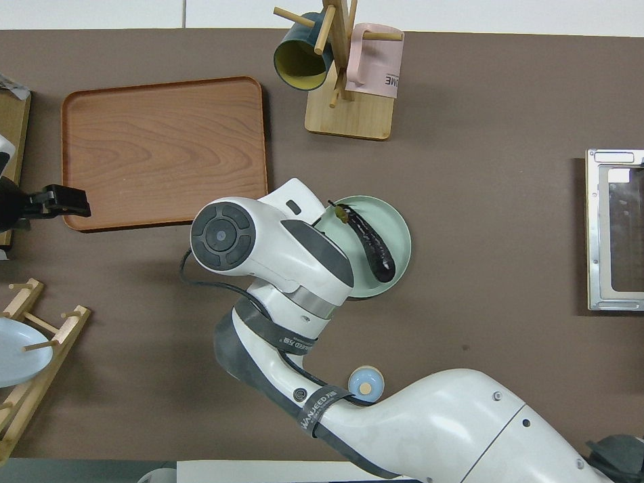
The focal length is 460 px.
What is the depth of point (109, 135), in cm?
86.8
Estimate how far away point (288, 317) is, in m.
0.487
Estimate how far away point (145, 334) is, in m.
0.836
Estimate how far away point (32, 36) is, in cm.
88.7
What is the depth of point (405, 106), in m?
0.876
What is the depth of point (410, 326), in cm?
84.1
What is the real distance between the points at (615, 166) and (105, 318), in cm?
96.4
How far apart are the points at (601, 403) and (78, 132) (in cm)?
108.3
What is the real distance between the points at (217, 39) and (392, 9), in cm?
33.9
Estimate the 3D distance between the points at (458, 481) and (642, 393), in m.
0.614
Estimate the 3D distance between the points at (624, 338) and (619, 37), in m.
0.566
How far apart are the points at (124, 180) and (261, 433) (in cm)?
52.3
